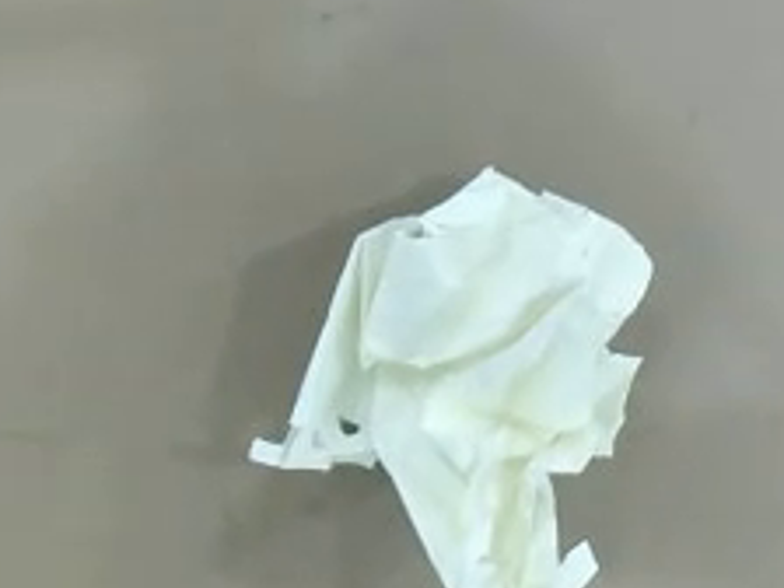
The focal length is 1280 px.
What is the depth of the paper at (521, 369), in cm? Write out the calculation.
Real size ≈ 5.6 cm
Edge pixels: (427, 559), (599, 214)
Apparent size = sqrt((599 - 427)^2 + (559 - 214)^2) = 385 px
Depth = focal length * real size / apparent size = 1280 * 5.6 / 385 = 18.6 cm
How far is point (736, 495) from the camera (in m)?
0.22
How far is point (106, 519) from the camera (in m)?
0.20
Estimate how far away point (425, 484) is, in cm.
18.4
